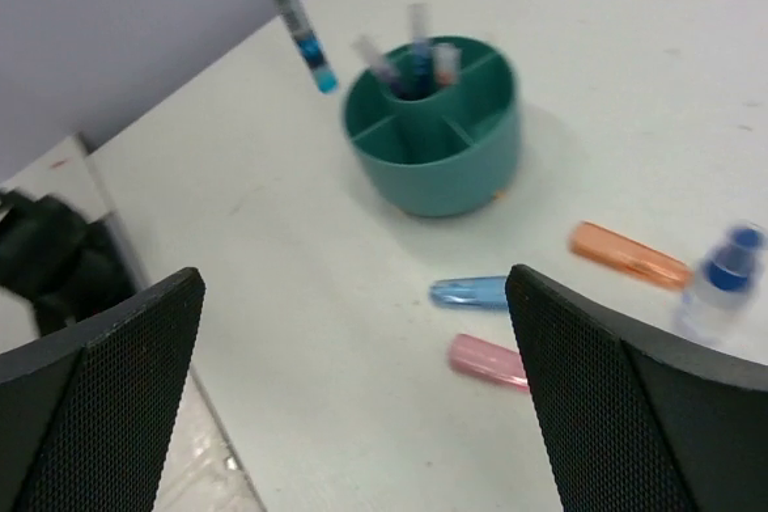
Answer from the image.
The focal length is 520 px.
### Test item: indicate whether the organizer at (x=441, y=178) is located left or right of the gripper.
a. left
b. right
b

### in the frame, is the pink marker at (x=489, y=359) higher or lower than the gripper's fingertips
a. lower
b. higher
a

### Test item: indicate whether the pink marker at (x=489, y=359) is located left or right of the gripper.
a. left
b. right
b

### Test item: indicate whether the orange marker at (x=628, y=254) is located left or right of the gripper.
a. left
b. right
b

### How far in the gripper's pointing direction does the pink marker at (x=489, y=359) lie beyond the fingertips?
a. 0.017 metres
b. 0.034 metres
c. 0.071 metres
c

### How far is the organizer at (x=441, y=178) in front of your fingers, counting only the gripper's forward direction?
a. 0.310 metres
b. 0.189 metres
b

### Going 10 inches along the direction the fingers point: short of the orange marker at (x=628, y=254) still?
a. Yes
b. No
b

